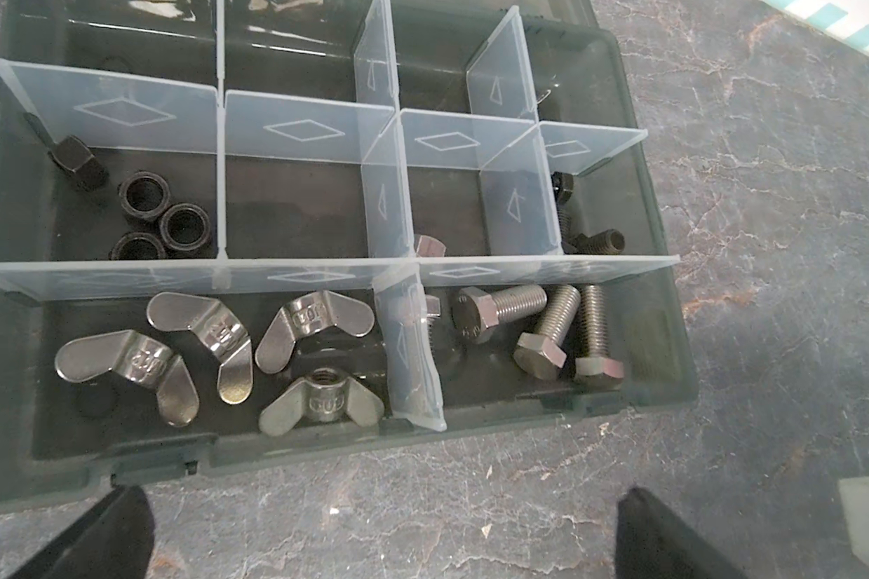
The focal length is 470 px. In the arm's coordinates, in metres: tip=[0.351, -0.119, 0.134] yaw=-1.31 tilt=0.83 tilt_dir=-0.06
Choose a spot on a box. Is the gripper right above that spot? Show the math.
Box: at (313, 451)
Spot straight below the gripper: (300, 474)
Error right in the image ≈ 0.005 m
Error up in the image ≈ 0.007 m
Image right, in the arm's axes = (cos(yaw), sin(yaw)) = (cos(-1.31), sin(-1.31)) = (0.258, -0.966)
Image up, in the arm's axes = (-sin(yaw), cos(yaw)) = (0.966, 0.258)
Move = error right × image right + error up × image up = 0.005 × (0.258, -0.966) + 0.007 × (0.966, 0.258) = (0.008, -0.003) m
Goal = tip + move = (0.351, -0.119) + (0.008, -0.003) = (0.359, -0.122) m
Length of the move = √(0.008² + (-0.003)²) = 0.009 m
Lined up (within 0.02 m)? 0.009 < 0.02, so yes
